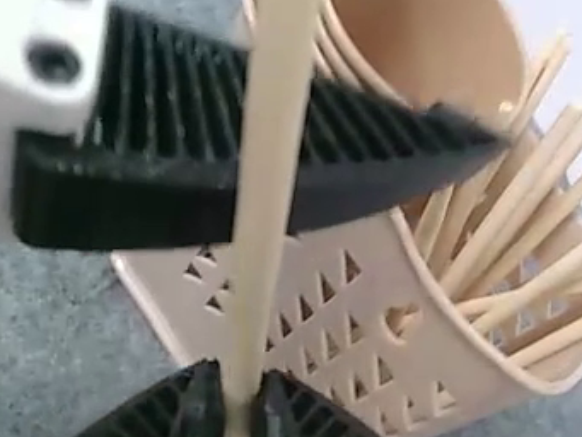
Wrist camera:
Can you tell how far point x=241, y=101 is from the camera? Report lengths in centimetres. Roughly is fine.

Close to 9 centimetres.

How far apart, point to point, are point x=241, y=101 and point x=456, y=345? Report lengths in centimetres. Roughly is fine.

Around 15 centimetres.

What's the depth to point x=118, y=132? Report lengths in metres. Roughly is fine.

Around 0.08 metres.

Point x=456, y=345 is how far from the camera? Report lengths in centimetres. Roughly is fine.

It's 22 centimetres away.

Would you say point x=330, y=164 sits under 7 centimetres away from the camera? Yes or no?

no

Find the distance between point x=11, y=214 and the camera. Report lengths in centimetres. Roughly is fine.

Point x=11, y=214 sits about 9 centimetres away.

